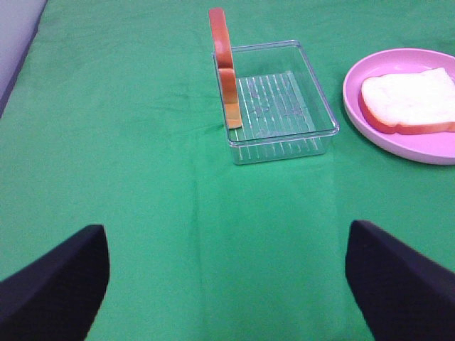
**Question:** The plate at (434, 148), left of the hand or right of it? Use a full sentence.
**Answer:** To reach the plate, the hand has to go right.

**Question:** How distant is the bread at (402, 103) from the gripper fingertips (centimeters)? Use a full sentence.
**Answer:** Measured at the fingertips, my distance to the bread at (402, 103) is 42.6 cm.

**Question:** How far ahead, along the approach direction, is the plate from the gripper fingers (centimeters)? Use a full sentence.
**Answer:** In the gripper's forward direction, the gap from the tips to the plate measures 31.0 cm.

